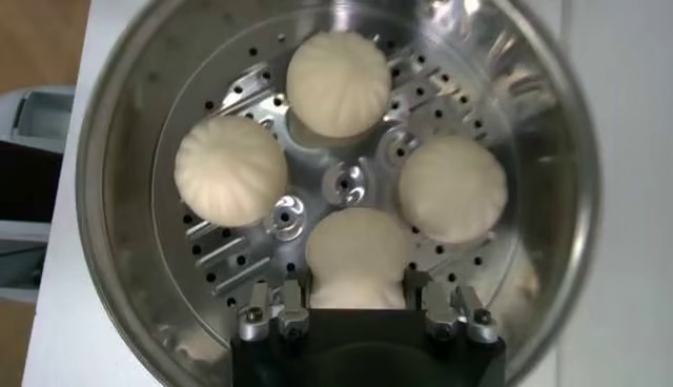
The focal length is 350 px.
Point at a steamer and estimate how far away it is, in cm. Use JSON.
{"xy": [117, 210], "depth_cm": 20.4}
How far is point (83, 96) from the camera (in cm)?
40.6
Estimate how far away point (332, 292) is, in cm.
21.1
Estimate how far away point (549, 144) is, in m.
0.219
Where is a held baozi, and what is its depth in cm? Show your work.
Location: (358, 246)
Opposite edges: (306, 258), (408, 258)
Size in pixels = 408 − 306 = 102 px
True size ≈ 6.8 cm
Depth = focal length × true size ÷ size in pixels = 350 × 6.8 ÷ 102 = 23.3 cm
